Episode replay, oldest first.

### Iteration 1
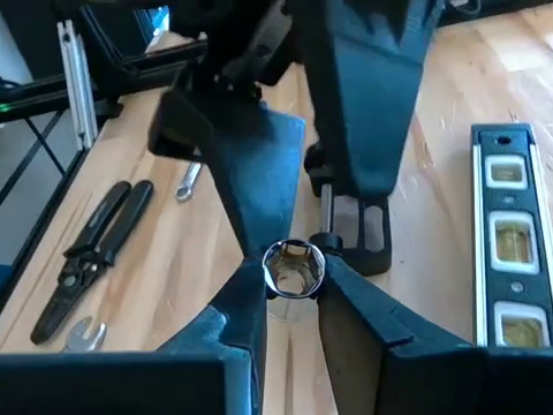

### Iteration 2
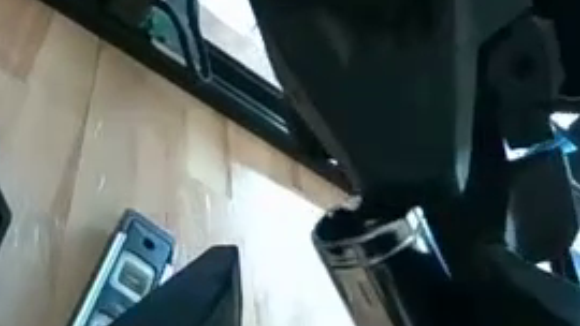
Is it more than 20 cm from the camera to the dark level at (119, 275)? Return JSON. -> {"value": true}
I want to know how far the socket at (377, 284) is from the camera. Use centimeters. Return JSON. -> {"value_cm": 10.5}
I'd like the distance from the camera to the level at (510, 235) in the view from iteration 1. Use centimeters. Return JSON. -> {"value_cm": 23.1}
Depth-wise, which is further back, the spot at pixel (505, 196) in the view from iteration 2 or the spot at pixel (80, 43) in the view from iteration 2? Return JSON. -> {"value": "spot at pixel (80, 43) in the view from iteration 2"}
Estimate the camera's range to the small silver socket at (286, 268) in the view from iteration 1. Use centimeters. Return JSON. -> {"value_cm": 9.9}
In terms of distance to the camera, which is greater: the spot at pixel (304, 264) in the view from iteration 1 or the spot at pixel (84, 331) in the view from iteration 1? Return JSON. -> {"value": "spot at pixel (84, 331) in the view from iteration 1"}
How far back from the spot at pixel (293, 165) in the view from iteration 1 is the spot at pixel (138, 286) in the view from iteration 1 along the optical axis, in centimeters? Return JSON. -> {"value_cm": 13.8}
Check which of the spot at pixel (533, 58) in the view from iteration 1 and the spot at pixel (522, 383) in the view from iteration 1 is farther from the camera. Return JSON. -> {"value": "spot at pixel (533, 58) in the view from iteration 1"}
